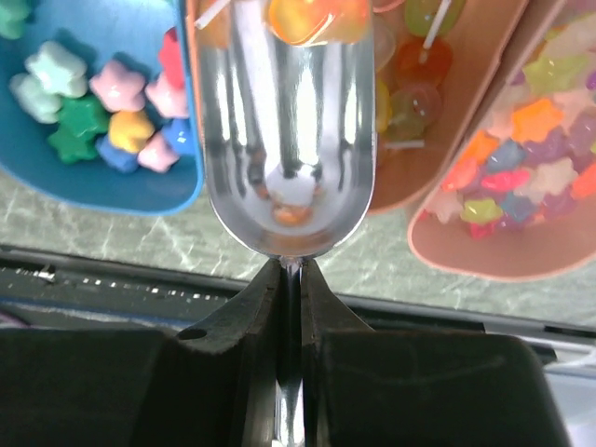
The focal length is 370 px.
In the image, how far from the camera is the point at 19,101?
17.5 centimetres

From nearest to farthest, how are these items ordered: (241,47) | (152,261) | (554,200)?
(241,47), (554,200), (152,261)

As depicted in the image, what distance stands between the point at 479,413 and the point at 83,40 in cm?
19.7

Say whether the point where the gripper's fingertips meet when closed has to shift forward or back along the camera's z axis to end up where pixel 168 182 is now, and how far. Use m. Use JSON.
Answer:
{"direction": "forward", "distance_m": 0.050}

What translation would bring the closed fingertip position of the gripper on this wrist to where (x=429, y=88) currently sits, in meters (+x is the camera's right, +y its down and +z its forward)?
(0.058, -0.074, 0.004)

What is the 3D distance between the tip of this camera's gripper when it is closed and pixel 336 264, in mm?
140

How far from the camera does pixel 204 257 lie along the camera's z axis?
292 mm

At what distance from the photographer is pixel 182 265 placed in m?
0.304

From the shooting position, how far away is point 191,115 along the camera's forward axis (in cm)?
14.1

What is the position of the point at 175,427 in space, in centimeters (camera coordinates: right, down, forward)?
(-1.1, 1.7, 3.0)

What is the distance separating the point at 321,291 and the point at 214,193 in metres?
0.047

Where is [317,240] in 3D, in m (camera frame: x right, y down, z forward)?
(0.004, 0.006, 0.121)

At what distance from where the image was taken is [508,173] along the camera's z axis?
0.620ft

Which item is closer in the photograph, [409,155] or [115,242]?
[409,155]

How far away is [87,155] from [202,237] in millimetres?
101

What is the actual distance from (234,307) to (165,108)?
0.384 ft

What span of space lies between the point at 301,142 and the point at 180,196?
9.6 centimetres

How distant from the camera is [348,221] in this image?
12.1 cm

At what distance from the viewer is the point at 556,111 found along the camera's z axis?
163 mm

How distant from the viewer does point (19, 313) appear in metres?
0.389

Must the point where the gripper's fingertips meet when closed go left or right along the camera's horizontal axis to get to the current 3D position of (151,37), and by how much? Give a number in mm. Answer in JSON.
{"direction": "left", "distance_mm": 61}

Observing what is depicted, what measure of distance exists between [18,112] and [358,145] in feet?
0.555

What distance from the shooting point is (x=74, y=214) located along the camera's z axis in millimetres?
264

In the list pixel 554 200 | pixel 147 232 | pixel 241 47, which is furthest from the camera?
pixel 147 232

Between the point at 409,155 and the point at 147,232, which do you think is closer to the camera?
the point at 409,155

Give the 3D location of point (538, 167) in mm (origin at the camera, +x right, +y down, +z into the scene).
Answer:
(118, -28, 183)

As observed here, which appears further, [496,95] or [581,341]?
[581,341]
